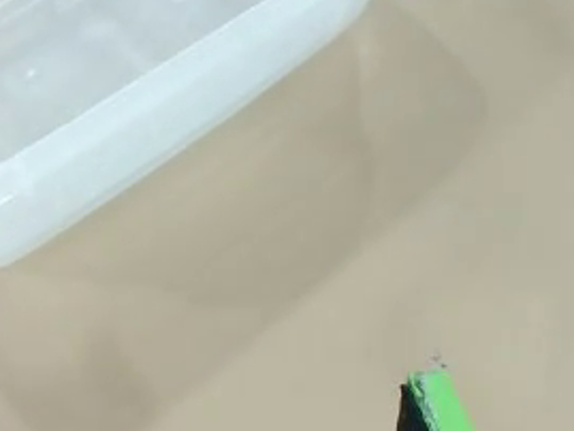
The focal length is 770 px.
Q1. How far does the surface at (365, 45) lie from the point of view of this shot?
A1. 0.482 metres

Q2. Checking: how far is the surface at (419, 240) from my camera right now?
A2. 0.430 metres

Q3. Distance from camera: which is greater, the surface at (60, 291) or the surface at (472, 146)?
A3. the surface at (472, 146)

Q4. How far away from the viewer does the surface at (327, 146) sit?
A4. 0.446 metres

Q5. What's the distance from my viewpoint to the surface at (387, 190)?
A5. 0.440 metres

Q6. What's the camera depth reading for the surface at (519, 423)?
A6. 0.394 metres

